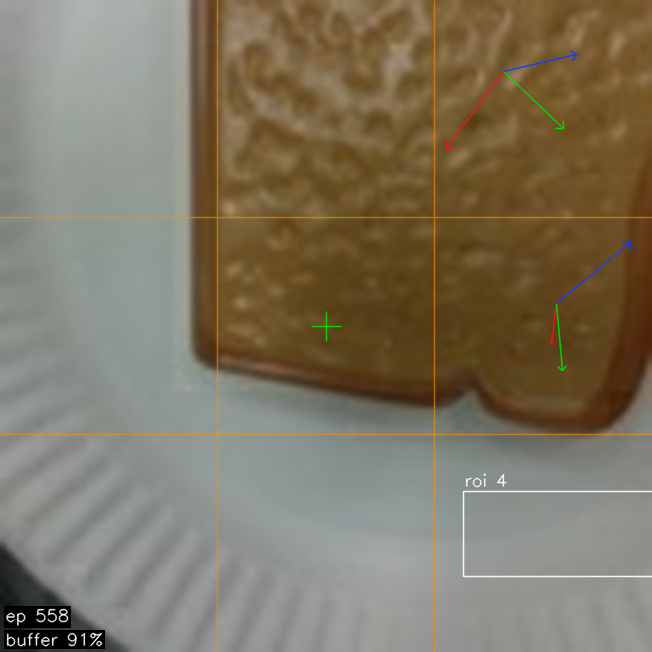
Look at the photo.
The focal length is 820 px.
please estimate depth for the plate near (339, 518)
Depth: 0.182 m.

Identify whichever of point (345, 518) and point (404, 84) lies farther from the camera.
Point (345, 518) is farther.

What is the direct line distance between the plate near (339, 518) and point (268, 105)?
Estimated: 0.090 m.

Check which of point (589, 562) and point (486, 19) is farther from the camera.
Point (589, 562) is more distant.

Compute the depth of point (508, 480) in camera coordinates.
Looks like 0.170 m.

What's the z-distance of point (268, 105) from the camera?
The camera is 0.141 m from point (268, 105).

